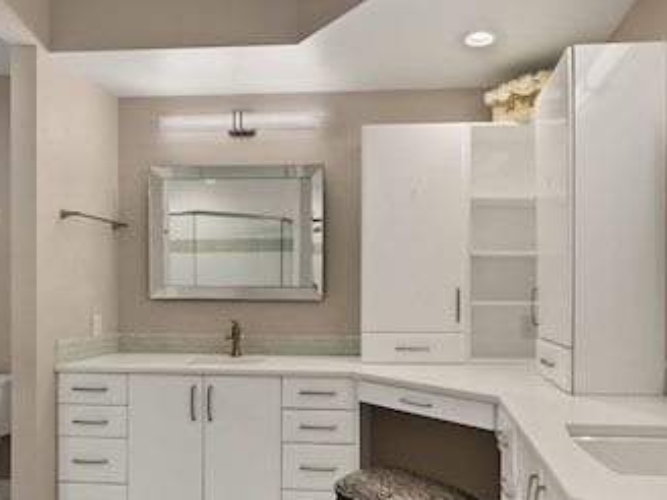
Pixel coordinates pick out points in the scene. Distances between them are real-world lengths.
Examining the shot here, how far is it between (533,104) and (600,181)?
0.91m

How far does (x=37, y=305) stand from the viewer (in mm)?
2592

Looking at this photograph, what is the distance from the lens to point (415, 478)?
6.87 feet

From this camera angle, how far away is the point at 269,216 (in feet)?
10.4

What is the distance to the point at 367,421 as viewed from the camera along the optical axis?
2.69 metres

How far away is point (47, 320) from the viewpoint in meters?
2.66

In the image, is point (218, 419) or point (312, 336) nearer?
point (218, 419)

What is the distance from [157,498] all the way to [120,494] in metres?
0.19

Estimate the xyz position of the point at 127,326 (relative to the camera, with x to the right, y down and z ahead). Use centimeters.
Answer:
(-123, 48, 329)

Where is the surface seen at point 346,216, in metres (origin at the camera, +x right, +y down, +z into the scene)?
(0.09, -0.18, 3.16)

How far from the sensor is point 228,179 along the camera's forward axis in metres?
3.21

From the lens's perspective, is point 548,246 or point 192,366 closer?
point 548,246

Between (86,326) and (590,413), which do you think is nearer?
(590,413)

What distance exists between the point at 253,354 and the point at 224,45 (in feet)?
5.39

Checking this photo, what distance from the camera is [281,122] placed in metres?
3.18

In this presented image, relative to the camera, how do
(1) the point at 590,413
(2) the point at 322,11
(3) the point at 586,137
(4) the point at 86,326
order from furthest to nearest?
(4) the point at 86,326, (2) the point at 322,11, (3) the point at 586,137, (1) the point at 590,413

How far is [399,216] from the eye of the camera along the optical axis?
2773 millimetres

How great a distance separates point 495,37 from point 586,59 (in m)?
0.63

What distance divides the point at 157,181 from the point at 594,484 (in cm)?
292

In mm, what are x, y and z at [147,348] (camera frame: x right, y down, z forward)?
(-1100, 609, 3236)

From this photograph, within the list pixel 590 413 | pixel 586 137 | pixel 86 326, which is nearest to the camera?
pixel 590 413

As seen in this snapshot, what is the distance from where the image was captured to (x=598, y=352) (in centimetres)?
187

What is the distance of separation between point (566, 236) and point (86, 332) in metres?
2.49
